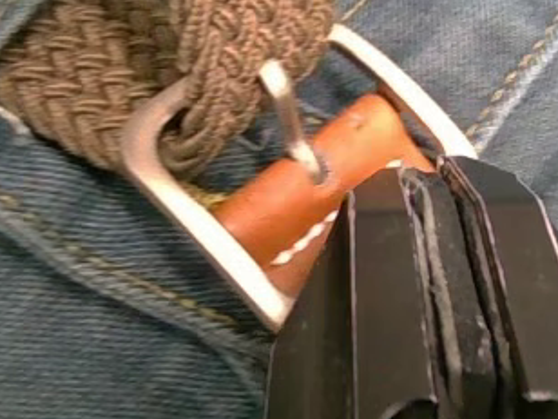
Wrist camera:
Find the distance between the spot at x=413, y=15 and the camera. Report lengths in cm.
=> 13.4 centimetres
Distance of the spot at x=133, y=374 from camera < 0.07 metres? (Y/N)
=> N
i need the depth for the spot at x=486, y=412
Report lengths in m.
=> 0.060 metres
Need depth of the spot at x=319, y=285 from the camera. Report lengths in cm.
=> 6.9 centimetres
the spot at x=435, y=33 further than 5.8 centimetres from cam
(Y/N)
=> Y
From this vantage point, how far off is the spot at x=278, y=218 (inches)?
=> 4.0 inches
